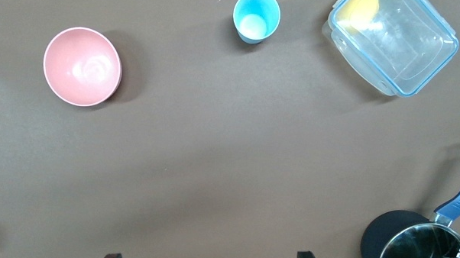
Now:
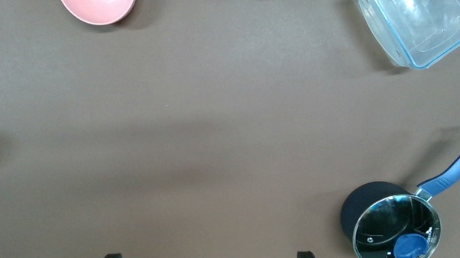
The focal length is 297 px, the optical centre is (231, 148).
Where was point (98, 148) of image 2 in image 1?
[104, 222]
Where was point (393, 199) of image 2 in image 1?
[413, 230]
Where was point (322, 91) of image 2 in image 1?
[316, 130]
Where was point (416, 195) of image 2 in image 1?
[436, 222]
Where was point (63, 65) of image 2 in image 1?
[60, 146]
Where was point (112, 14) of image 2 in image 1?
[102, 93]
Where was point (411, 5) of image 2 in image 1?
[386, 39]
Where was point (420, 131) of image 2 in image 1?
[424, 154]
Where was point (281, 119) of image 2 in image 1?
[281, 165]
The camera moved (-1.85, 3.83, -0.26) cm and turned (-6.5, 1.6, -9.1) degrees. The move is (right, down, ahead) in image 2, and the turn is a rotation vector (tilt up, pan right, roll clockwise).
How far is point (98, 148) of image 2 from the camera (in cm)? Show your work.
Match in image 1: (104, 222)
Lens distortion: small
With the camera's turn undone = (104, 222) rotated by (6.5, -1.6, 9.1) degrees = (89, 167)
Disparity in y = 167 − 148 = 19 px
Pixels from centre = 167 − 148 = 19 px
Depth = (focal length × move down − pixels from centre × move ahead) ÷ disparity = (297 × 3.83 − 19 × (-0.26)) ÷ 19 = (1137.51 − (-4.94)) ÷ 19 = 1142.45 ÷ 19 = 60.1 cm
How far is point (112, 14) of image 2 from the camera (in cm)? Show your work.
Match in image 1: (102, 93)
Lens distortion: small
With the camera's turn undone = (102, 93) rotated by (6.5, -1.6, 9.1) degrees = (101, 35)
Disparity in y = 35 − 14 = 21 px
Pixels from centre = 35 − 148 = -113 px
Depth = (focal length × move down − pixels from centre × move ahead) ÷ disparity = (297 × 3.83 − (-113) × (-0.26)) ÷ 21 = (1137.51 − 29.38) ÷ 21 = 1108.13 ÷ 21 = 52.8 cm
